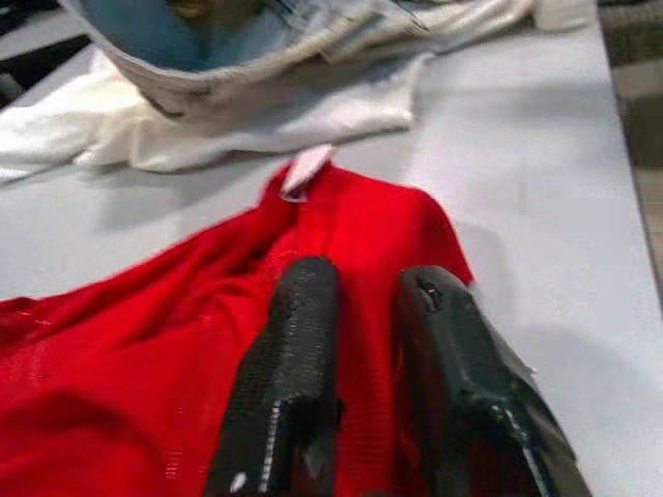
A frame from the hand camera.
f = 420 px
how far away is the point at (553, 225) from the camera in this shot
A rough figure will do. approx. 167 mm
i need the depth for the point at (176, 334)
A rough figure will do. approx. 141 mm
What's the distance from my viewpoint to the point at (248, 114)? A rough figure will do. approx. 262 mm
